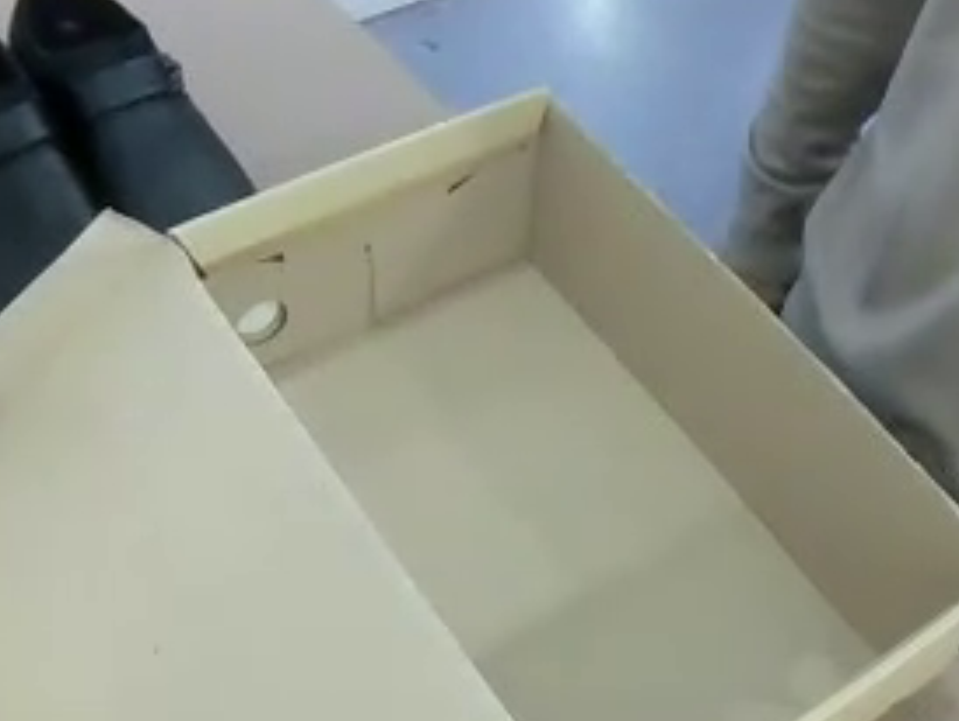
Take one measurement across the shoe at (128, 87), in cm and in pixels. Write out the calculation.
Physical span ≈ 7.4 cm
Edges: (59, 131), (172, 60)
Apparent span = √((172 − 59)² + (131 − 60)²) = 133 px
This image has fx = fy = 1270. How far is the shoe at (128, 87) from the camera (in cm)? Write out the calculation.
Depth = focal length × physical span ÷ apparent span = 1270 × 7.4 ÷ 133 = 70.7 cm
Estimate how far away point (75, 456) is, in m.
0.54
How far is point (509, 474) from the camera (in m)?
0.63
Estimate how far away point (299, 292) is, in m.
0.63
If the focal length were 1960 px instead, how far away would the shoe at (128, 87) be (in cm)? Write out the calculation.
Depth = focal length × physical span ÷ apparent span = 1960 × 7.4 ÷ 133 = 109.1 cm
